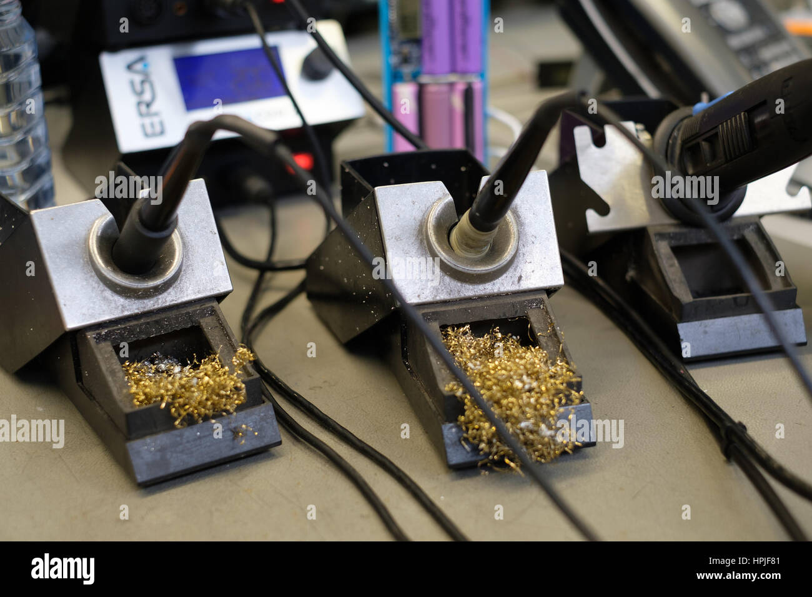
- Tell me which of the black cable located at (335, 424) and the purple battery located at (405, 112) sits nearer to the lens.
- Out of the black cable located at (335, 424) and the purple battery located at (405, 112), closest to the camera is the black cable.
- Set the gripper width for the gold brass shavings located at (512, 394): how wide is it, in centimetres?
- From the image, the width of the gold brass shavings located at (512, 394) is estimated at 4.9 cm.
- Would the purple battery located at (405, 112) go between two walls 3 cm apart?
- yes
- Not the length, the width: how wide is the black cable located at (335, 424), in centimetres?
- The physical width of the black cable located at (335, 424) comes out to 0.5 cm.
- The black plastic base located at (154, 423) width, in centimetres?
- The span of the black plastic base located at (154, 423) from edge to edge is 7.5 cm.
